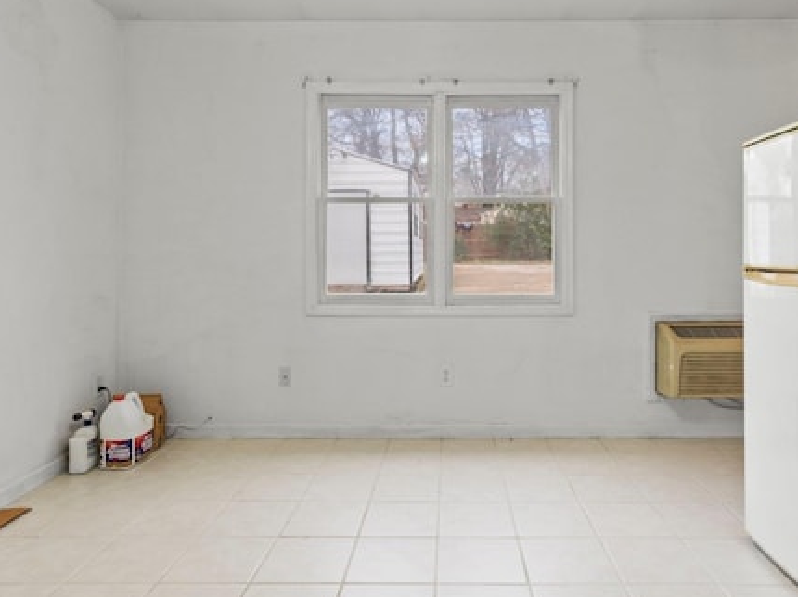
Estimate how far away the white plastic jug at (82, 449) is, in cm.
336.1
